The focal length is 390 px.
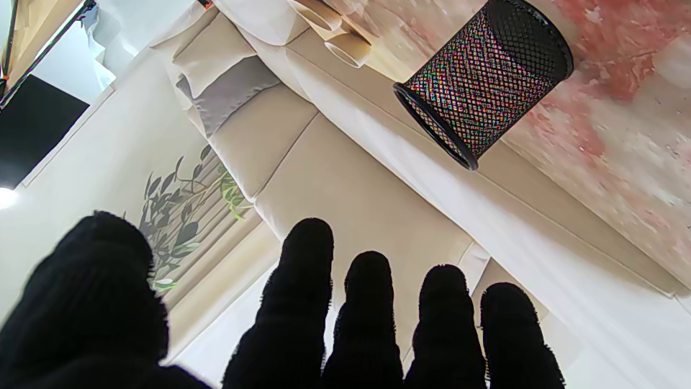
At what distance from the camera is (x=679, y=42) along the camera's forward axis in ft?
0.60

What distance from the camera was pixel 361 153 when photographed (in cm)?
68.6

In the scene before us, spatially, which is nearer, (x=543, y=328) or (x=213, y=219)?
(x=543, y=328)

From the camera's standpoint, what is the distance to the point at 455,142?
0.27 meters

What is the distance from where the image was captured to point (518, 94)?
0.934ft

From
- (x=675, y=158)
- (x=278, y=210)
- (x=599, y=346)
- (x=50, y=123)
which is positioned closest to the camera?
(x=675, y=158)

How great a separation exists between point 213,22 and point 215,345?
2.640 feet

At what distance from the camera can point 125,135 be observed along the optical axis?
38.82 inches

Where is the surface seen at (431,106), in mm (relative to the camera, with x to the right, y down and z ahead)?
(59, -61, 271)

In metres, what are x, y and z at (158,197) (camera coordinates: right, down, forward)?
(-0.404, 0.005, 0.846)

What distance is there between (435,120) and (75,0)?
2.17 m

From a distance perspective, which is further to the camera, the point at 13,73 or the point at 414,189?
the point at 13,73

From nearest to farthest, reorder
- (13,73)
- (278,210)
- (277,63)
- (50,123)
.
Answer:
(278,210), (277,63), (13,73), (50,123)

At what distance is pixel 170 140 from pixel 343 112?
44.9 centimetres

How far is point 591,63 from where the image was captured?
10.00 inches

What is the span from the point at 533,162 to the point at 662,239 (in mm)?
185

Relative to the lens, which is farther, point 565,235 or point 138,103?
point 138,103

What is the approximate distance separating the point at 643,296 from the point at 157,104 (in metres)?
1.04

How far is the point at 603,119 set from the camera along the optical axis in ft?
0.98

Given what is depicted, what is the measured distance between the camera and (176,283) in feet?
2.39

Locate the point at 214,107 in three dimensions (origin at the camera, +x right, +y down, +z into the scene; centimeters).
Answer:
(-29.5, -19.7, 88.1)

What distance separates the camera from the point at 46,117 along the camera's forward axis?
380.5 centimetres

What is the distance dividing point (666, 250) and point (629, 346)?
0.12 meters
